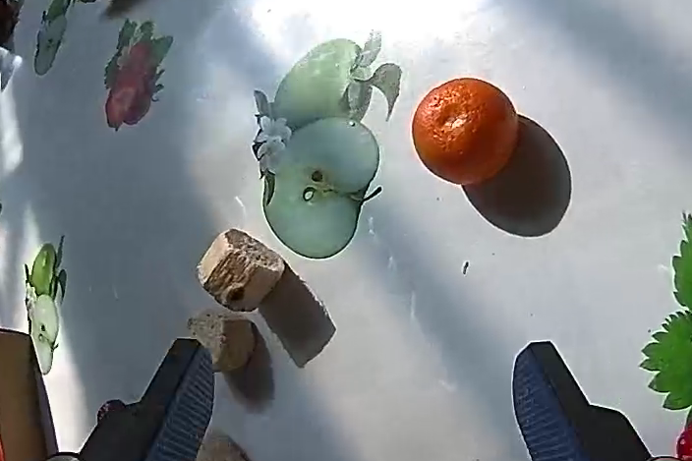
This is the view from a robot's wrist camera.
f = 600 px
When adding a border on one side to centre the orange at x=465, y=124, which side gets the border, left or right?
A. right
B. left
A
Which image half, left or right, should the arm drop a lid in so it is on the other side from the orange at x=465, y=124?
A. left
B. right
A
